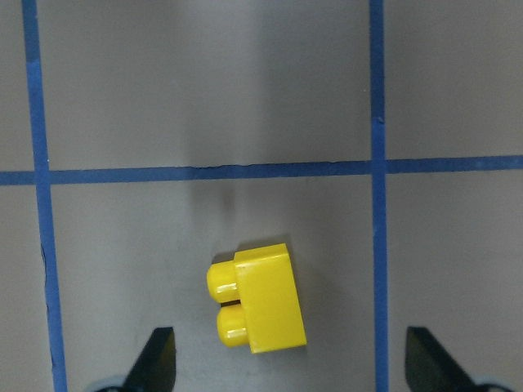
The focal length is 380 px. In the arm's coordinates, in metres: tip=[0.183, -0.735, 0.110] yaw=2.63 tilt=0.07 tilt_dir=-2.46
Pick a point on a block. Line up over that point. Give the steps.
Block: at (260, 298)
Where the gripper would land: (280, 280)
Gap right in the image ≈ -0.014 m
Gap up in the image ≈ -0.011 m
Image right, in the arm's axes = (cos(yaw), sin(yaw)) = (cos(2.63), sin(2.63)) = (-0.872, 0.490)
Image up, in the arm's axes = (-sin(yaw), cos(yaw)) = (-0.490, -0.872)
Move = gap right × image right + gap up × image up = -0.014 × (-0.872, 0.490) + (-0.011) × (-0.490, -0.872) = (0.018, 0.003) m
Target = tip + move = (0.183, -0.735) + (0.018, 0.003) = (0.201, -0.732) m
Length of the move = √(0.018² + 0.003²) = 0.018 m
Lined up before moving (within 0.02 m)? 0.018 < 0.02, so yes
